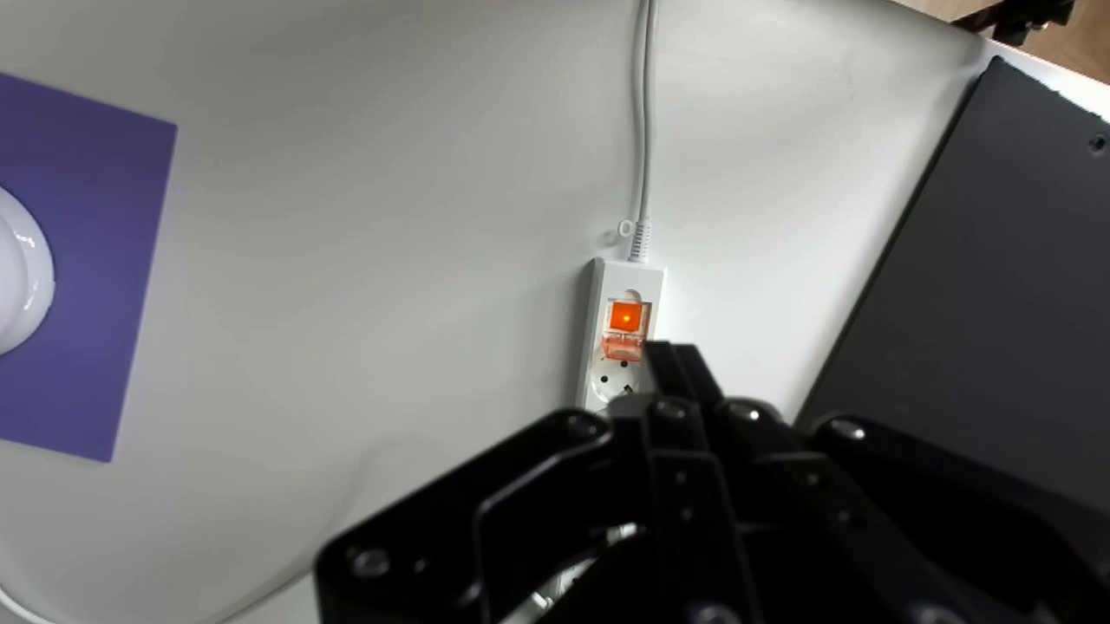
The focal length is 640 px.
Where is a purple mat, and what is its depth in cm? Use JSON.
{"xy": [104, 278], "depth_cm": 45.2}
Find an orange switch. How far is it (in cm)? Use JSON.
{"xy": [625, 317], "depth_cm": 46.4}
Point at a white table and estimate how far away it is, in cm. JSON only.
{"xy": [373, 216], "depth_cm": 46.3}
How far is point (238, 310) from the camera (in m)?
0.47
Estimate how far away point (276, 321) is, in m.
0.47
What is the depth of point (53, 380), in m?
0.46
